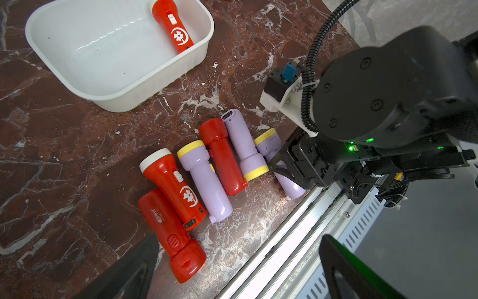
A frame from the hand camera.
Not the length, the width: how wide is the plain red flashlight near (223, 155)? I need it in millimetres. 34 millimetres
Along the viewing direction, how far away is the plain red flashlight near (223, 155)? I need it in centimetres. 27.3 centimetres
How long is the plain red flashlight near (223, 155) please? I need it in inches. 4.7 inches
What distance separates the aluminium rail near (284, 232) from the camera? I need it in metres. 0.302 metres
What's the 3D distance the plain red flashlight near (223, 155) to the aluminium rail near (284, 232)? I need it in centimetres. 17.3 centimetres
